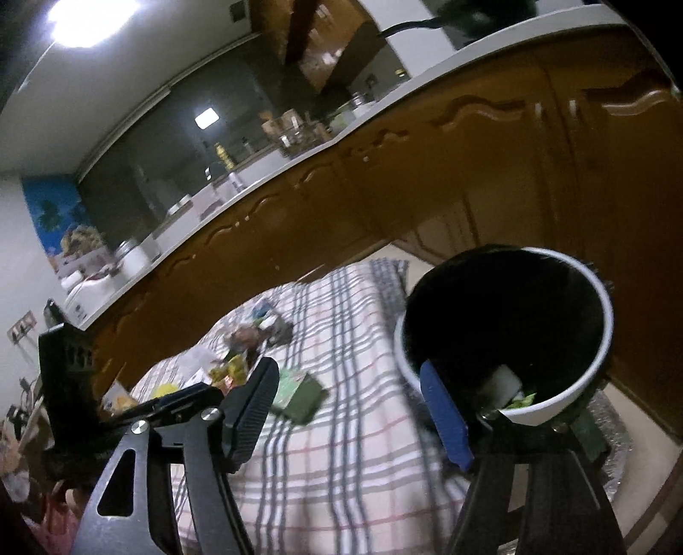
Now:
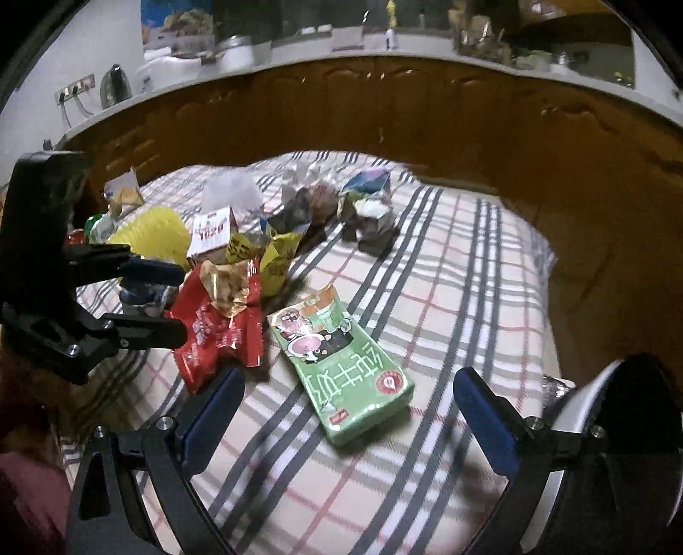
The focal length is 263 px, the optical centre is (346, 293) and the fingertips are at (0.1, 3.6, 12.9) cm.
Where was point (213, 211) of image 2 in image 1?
[193, 375]
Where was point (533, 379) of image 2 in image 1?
[378, 336]
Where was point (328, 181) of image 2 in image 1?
[243, 322]
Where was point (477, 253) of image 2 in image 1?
[336, 303]
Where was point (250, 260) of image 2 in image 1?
[225, 377]
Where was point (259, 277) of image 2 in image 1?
[234, 381]
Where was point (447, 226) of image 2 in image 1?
[316, 302]
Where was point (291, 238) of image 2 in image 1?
[237, 357]
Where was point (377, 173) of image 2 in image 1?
[261, 305]
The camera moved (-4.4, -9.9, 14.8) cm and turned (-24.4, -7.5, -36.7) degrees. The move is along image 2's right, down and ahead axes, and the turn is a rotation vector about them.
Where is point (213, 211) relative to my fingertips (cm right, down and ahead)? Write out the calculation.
Match in image 1: (193, 375)
Lens distortion: too large to triangulate
Estimated depth ≈ 26.6 cm
Right of the camera ≈ -15.4 cm
Down from the camera ≈ -9.5 cm
Offset = (right, down, depth) - fingertips = (-15.4, -9.5, 26.6) - (0.1, 3.6, 12.9) = (-15.5, -13.1, 13.7) cm
Is that point where the fingertips would close? no
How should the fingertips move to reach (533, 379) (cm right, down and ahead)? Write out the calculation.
Match in image 1: (378, 336)
Lens distortion: too large to triangulate
Estimated depth ≈ 12.6 cm
Right of the camera ≈ 11.6 cm
Down from the camera ≈ 5.3 cm
Offset = (right, down, depth) - fingertips = (11.6, 5.3, 12.6) - (0.1, 3.6, 12.9) = (11.5, 1.7, -0.3) cm
Is that point where the fingertips would close? no
